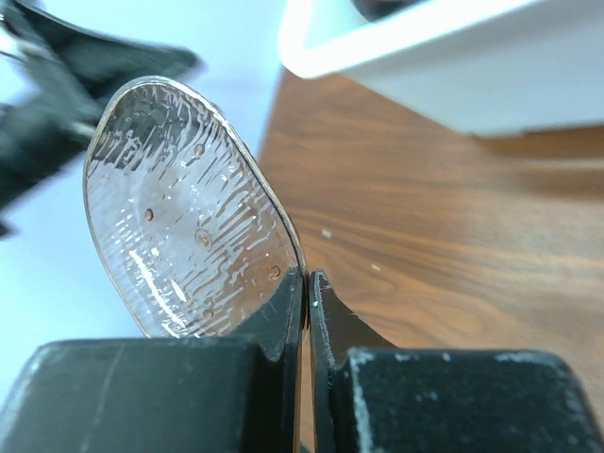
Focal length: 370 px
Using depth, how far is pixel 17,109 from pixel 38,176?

1.9 inches

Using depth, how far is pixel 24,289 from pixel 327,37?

19.6 inches

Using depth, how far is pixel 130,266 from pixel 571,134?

11.5 inches

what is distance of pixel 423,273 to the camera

12.4 inches

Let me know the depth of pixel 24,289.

18.9 inches

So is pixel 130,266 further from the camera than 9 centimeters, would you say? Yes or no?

yes

